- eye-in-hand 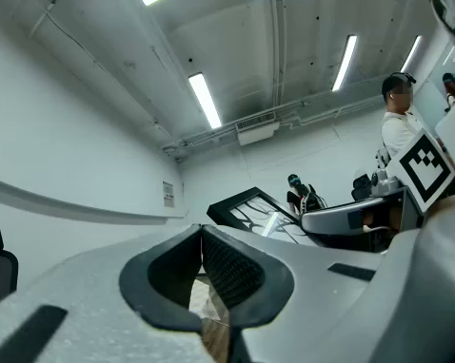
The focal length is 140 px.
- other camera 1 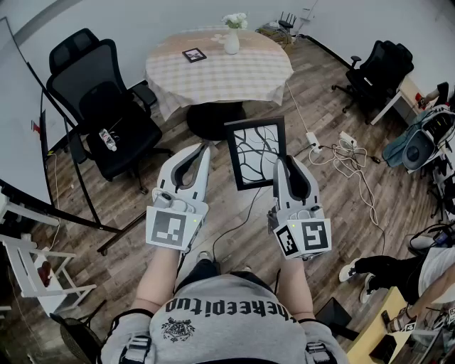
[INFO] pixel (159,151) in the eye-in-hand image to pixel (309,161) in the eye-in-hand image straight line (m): 3.52
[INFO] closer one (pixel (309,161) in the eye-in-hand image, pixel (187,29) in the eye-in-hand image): pixel (187,29) in the eye-in-hand image
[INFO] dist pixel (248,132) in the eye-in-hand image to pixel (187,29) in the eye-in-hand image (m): 2.27
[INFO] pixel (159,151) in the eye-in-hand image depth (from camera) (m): 2.92
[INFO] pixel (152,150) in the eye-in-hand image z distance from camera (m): 2.63
